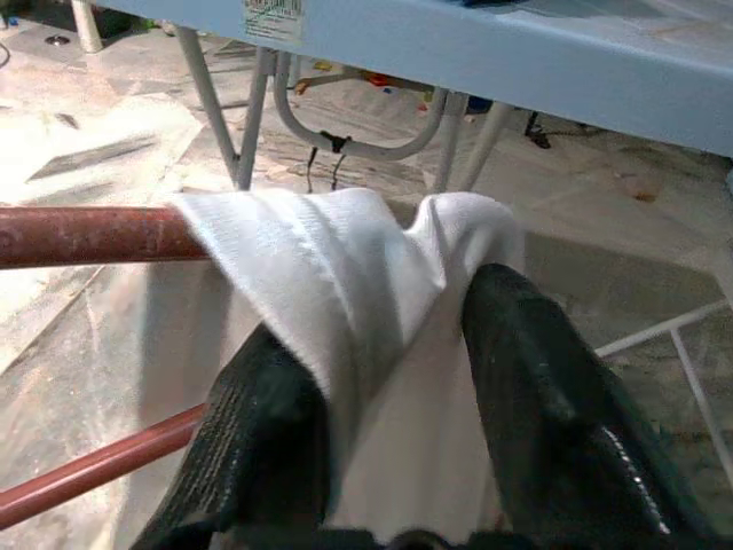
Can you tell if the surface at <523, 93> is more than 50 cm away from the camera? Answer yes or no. No
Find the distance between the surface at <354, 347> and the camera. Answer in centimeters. Roughly 6.8 cm
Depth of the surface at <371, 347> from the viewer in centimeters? Roughly 7.2 cm
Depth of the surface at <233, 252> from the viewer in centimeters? Roughly 6.7 cm
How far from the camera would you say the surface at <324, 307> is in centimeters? Roughly 6.5 cm
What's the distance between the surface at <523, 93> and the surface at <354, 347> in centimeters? Roughly 25.3 cm
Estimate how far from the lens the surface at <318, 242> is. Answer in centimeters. Roughly 6.9 cm
